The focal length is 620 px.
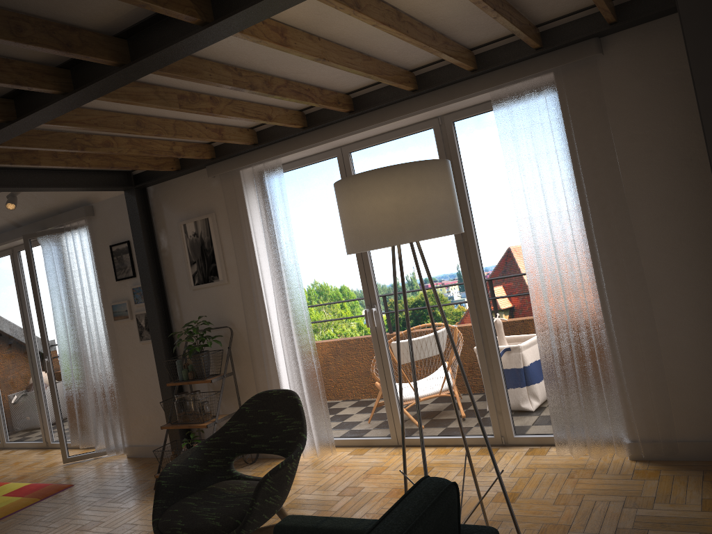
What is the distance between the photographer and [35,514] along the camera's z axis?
4562mm

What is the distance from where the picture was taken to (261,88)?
3280 mm

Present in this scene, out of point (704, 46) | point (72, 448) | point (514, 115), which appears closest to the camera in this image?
point (704, 46)

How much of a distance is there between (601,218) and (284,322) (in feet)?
7.69

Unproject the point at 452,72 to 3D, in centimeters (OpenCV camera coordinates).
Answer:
(59, -102, 374)

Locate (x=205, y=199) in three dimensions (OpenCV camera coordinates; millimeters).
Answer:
(-1222, -332, 5002)

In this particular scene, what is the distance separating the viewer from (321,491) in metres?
3.93

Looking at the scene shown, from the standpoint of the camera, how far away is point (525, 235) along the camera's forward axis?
12.1 feet

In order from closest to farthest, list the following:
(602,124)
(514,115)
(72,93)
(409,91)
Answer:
(72,93) → (602,124) → (514,115) → (409,91)

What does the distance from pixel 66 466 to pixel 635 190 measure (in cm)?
547

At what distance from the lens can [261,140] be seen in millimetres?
4524

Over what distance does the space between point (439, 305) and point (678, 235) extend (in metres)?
1.73

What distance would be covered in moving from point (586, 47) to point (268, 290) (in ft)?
8.96

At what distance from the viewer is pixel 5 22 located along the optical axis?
211cm

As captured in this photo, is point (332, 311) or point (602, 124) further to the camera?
point (332, 311)

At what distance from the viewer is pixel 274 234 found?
465 centimetres

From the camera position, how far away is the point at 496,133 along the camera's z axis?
157 inches

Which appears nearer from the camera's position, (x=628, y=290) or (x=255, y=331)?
(x=628, y=290)

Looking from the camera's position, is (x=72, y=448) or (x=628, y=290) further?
(x=72, y=448)

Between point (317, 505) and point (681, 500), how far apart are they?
1976 mm

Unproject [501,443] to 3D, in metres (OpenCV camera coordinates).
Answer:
(0.97, 1.35, 4.11)

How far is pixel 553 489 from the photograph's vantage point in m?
3.31

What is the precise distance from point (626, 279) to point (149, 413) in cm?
420
